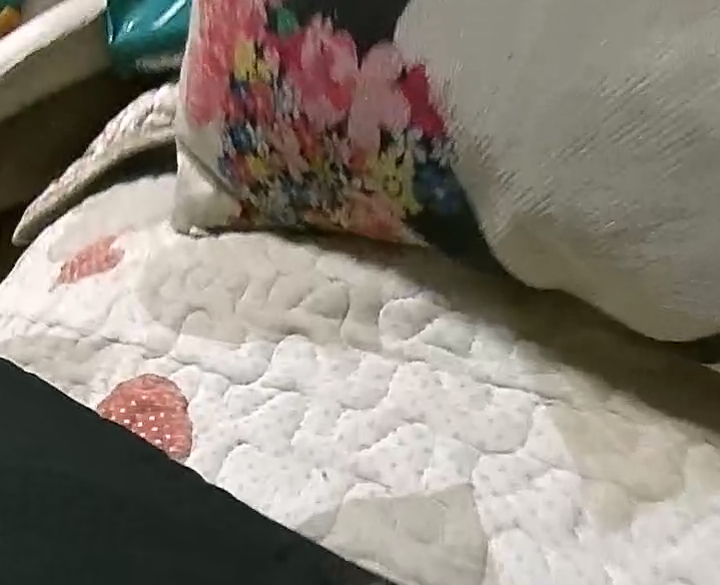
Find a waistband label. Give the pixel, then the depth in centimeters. I don't see the waistband label anywhere in the frame.
Distance from the pillow near <698, 75> to point <694, 578>? Use a full sentence. Going straight from point <694, 578> to the pillow near <698, 75> covers 12.4 centimeters.
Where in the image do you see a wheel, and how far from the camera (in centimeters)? I can't answer that: there isn't a wheel in the photo.
How much distance separates the camera from point <530, 121>? Use a full sentence. Point <530, 121> has a depth from the camera of 14.3 centimeters.
